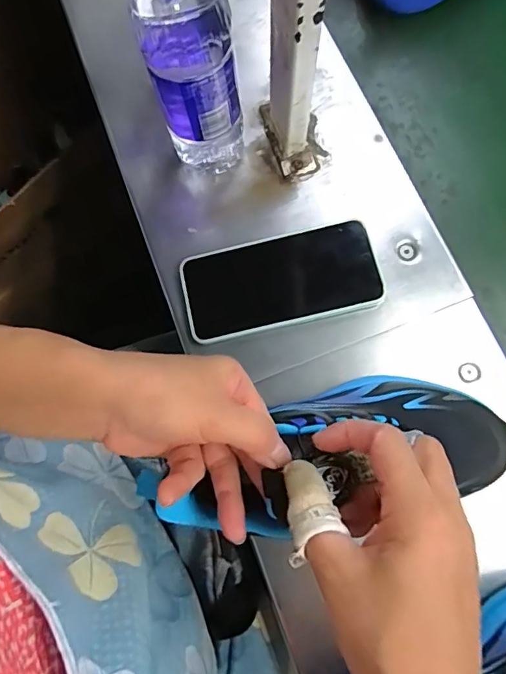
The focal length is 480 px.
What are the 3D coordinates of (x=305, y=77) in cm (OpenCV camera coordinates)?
(3.6, -18.4, 32.5)

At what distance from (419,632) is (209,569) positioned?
23.0 cm

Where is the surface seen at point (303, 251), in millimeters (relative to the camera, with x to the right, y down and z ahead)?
(41, -73, 396)

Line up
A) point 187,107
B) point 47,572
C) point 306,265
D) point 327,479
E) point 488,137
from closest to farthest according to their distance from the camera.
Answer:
point 47,572, point 327,479, point 187,107, point 306,265, point 488,137

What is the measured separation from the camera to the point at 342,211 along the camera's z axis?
0.414 metres

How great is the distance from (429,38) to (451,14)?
0.033 metres

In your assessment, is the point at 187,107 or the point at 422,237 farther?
the point at 422,237

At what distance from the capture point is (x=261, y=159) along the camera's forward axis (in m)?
0.428

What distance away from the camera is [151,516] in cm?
34.5

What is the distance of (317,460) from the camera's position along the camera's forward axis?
277 mm

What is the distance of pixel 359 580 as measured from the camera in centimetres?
21.7

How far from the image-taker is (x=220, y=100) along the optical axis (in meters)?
0.329

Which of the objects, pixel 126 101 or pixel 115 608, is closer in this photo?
pixel 115 608

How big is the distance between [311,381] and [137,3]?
29.4cm

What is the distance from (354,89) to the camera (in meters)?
0.444

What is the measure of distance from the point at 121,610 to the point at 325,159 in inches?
14.42

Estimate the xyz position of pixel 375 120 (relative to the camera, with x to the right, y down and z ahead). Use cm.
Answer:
(11.3, -20.3, 43.6)

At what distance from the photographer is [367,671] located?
8.07 inches

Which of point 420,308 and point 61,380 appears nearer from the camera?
point 61,380

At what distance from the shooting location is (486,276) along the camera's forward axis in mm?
430

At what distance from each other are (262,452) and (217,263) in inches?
7.53

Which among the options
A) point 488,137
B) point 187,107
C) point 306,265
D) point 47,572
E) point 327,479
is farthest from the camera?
point 488,137

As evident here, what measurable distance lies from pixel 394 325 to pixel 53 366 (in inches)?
10.60
